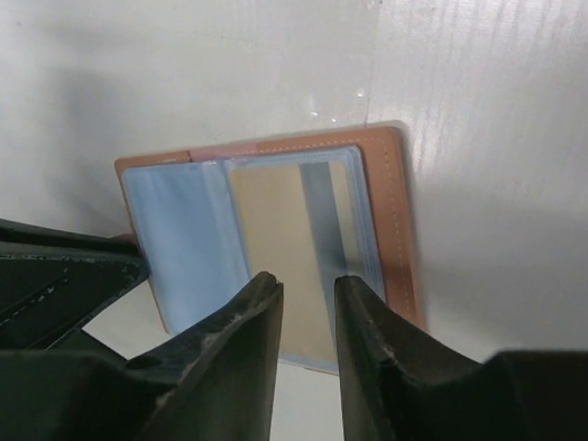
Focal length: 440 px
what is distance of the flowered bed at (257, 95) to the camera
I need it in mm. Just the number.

Not in this picture.

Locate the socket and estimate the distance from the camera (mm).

Not in frame.

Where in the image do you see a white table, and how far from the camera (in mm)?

(520, 95), 120 millimetres

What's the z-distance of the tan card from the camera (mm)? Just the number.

184

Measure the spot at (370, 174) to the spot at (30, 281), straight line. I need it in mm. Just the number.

160

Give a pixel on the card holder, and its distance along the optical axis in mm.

(391, 219), 152 millimetres

